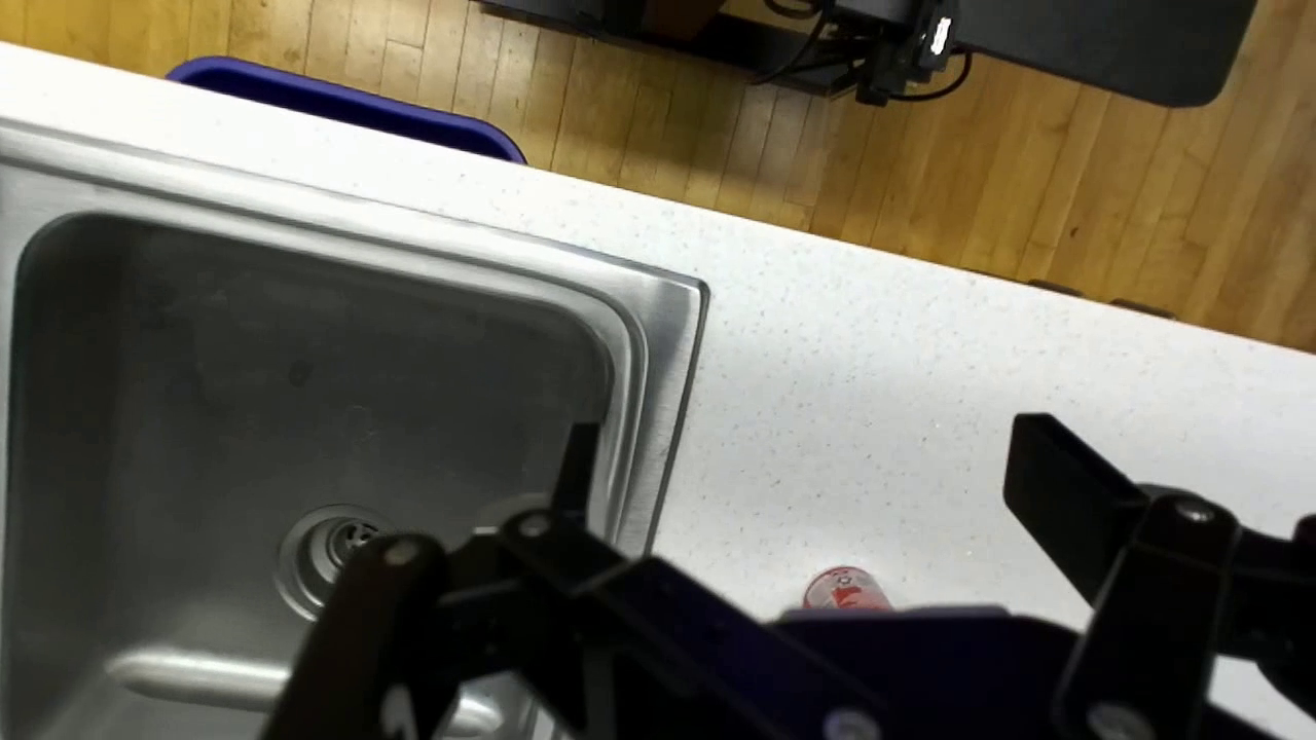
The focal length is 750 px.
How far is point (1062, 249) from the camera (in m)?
1.409
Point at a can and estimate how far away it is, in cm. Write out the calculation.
Pixel: (843, 587)
Opposite edges: (808, 586), (880, 588)
Apparent size = √((880 - 808)² + (588 - 586)²) = 72 px
Real size ≈ 4.9 cm
Depth = focal length × real size / apparent size = 750 × 4.9 / 72 = 51.0 cm
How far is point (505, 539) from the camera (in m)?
0.110
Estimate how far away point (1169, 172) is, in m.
1.387
